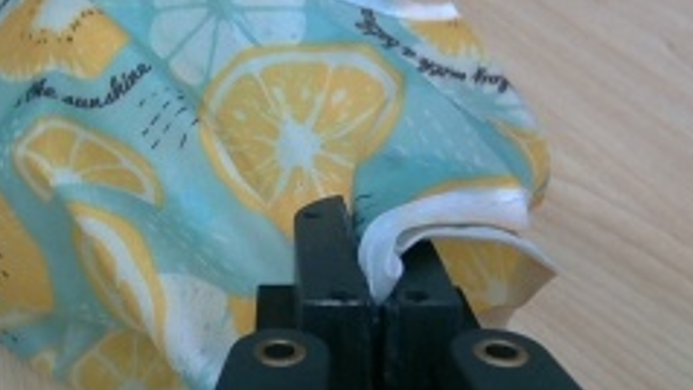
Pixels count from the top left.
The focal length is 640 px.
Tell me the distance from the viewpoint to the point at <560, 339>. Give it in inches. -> roughly 8.2 inches
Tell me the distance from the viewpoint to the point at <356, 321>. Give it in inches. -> roughly 3.1 inches
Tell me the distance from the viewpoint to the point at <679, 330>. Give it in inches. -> roughly 8.3 inches
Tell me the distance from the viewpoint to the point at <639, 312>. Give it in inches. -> roughly 8.5 inches
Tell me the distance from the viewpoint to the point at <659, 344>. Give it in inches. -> roughly 8.2 inches
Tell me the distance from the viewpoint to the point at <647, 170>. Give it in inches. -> roughly 10.1 inches
